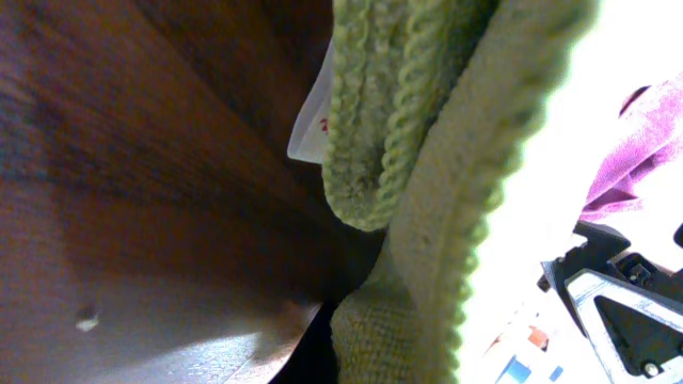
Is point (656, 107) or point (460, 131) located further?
point (656, 107)

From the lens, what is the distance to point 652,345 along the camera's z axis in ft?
0.615

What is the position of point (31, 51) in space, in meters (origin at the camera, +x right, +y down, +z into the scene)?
(-0.028, -0.013, 0.031)

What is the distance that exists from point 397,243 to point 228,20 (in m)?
0.045

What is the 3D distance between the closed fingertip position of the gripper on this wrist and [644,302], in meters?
0.189

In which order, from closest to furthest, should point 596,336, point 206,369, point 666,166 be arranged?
point 206,369
point 596,336
point 666,166

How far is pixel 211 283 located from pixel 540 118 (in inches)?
2.29

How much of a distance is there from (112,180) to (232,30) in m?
0.023

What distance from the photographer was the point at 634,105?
0.345 meters

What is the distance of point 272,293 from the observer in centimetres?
7.8

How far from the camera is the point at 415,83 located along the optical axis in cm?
5.2

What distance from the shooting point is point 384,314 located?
6.6 cm

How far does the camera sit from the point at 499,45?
4.5cm

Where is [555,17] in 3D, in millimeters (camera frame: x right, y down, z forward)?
(25, -20, 40)

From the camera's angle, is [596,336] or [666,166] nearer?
[596,336]

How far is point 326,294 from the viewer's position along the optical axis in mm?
99

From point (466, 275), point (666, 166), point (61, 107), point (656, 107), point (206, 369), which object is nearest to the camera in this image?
point (61, 107)

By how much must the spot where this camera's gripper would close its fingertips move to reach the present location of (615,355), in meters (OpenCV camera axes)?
(0.155, 0.059, 0.099)

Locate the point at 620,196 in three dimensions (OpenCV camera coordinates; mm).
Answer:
(323, 5, 401)

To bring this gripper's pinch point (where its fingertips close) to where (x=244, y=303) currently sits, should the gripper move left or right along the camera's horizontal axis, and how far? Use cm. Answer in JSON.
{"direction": "left", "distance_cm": 2.0}

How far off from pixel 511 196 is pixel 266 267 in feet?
0.157

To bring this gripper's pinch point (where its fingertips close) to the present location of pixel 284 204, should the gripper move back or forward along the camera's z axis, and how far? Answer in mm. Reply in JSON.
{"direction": "back", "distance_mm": 31}

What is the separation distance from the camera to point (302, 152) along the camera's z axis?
0.060 meters

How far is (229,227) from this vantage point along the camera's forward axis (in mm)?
58

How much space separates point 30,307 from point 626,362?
259mm

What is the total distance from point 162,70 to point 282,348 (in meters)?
0.082

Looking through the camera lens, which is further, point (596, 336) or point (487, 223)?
point (596, 336)
